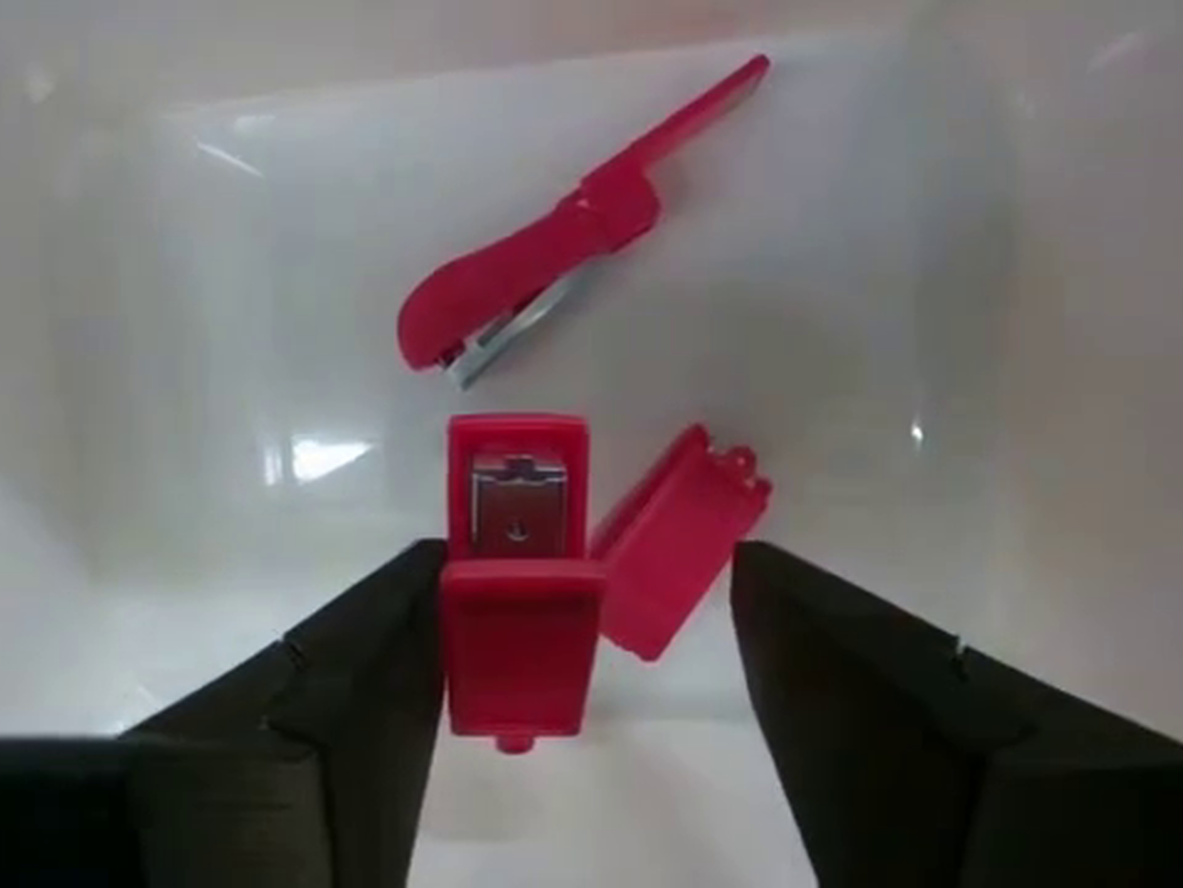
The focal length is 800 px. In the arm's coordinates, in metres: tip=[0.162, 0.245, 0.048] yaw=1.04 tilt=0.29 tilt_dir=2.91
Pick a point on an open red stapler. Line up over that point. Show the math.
Open red stapler: pixel (467, 620)
Spot straight below the gripper: (591, 590)
Gap right in the picture ≈ -0.015 m
Gap up in the picture ≈ -0.001 m
Picture right, in the arm's axes = (cos(yaw), sin(yaw)) = (cos(1.04), sin(1.04)) = (0.506, 0.862)
Picture up, in the arm's axes = (-sin(yaw), cos(yaw)) = (-0.862, 0.506)
Move = gap right × picture right + gap up × picture up = -0.015 × (0.506, 0.862) + (-0.001) × (-0.862, 0.506) = (-0.007, -0.013) m
New position = tip + move = (0.162, 0.245) + (-0.007, -0.013) = (0.155, 0.232) m
Distance to move = √((-0.007)² + (-0.013)²) = 0.015 m
Lined up before moving (within 0.02 m)? 0.015 < 0.02, so yes
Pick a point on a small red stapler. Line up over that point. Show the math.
Small red stapler: pixel (513, 580)
Spot straight below the gripper: (591, 590)
Gap right in the picture ≈ -0.008 m
Gap up in the picture ≈ 0.004 m
Picture right, in the arm's axes = (cos(yaw), sin(yaw)) = (cos(1.04), sin(1.04)) = (0.506, 0.862)
Picture up, in the arm's axes = (-sin(yaw), cos(yaw)) = (-0.862, 0.506)
Move = gap right × picture right + gap up × picture up = -0.008 × (0.506, 0.862) + 0.004 × (-0.862, 0.506) = (-0.007, -0.005) m
New position = tip + move = (0.162, 0.245) + (-0.007, -0.005) = (0.155, 0.240) m
Distance to move = √((-0.007)² + (-0.005)²) = 0.009 m
Lined up before moving (within 0.02 m)? 0.009 < 0.02, so yes
